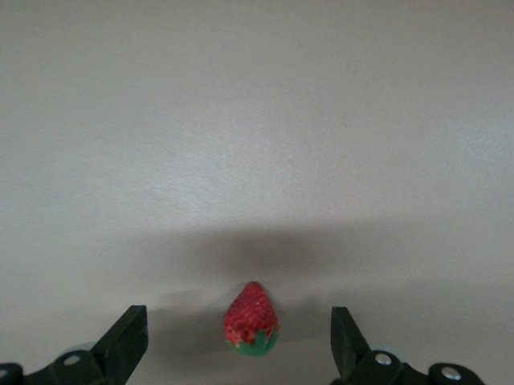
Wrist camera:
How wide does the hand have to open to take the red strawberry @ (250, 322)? 0.03 m, roughly.
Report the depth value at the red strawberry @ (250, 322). 0.16 m.
